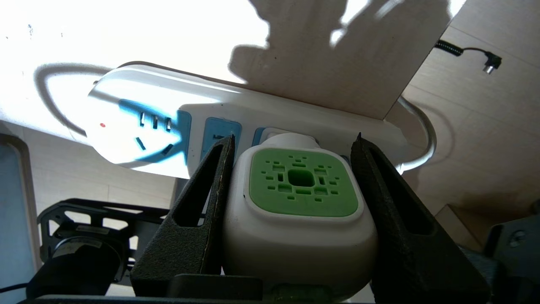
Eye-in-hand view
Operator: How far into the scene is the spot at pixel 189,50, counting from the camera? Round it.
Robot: Around 0.15 m.
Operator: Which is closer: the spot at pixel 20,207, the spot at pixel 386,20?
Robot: The spot at pixel 386,20.
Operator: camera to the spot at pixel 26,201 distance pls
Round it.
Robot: Around 1.16 m.
